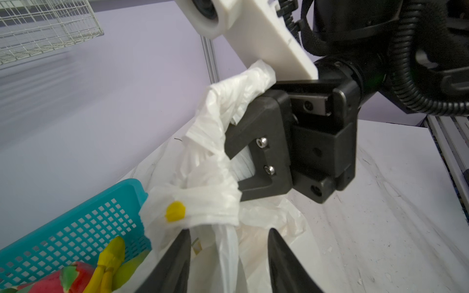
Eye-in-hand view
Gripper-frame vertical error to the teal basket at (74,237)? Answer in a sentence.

It's 17.6 centimetres down.

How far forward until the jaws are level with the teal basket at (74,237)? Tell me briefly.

13.0 centimetres in the pointing direction.

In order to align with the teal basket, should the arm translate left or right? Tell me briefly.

Left!

